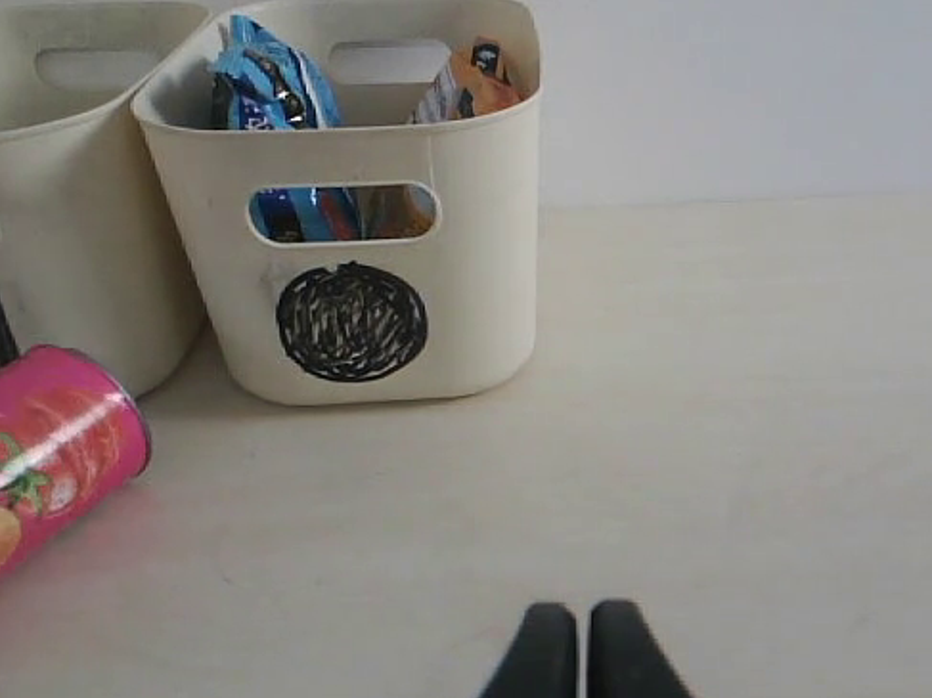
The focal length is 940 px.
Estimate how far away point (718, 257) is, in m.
0.610
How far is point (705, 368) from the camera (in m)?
0.501
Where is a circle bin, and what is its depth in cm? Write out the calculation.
Position in the image: (467, 274)
Endpoints: (170, 203), (536, 198)
Apparent span = √((536 − 170)² + (203 − 198)²) = 366 px
Actual span ≈ 15.8 cm
Depth = focal length × actual span / apparent span = 940 × 15.8 / 366 = 40.6 cm
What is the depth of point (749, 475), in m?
0.426
